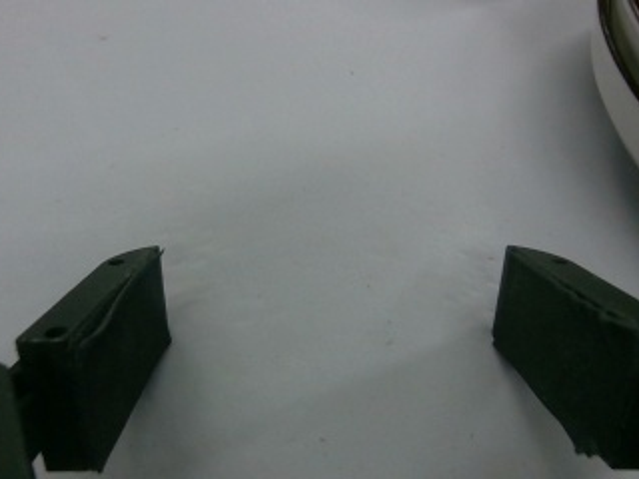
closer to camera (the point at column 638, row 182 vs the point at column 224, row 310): the point at column 224, row 310
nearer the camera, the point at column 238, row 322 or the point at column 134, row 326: the point at column 134, row 326
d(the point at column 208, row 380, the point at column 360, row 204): 6.3 centimeters
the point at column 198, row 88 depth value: 14.6 centimeters
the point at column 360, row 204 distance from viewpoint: 12.7 centimeters
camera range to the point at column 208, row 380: 10.2 centimeters
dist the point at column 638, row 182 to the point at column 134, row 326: 14.6 centimeters
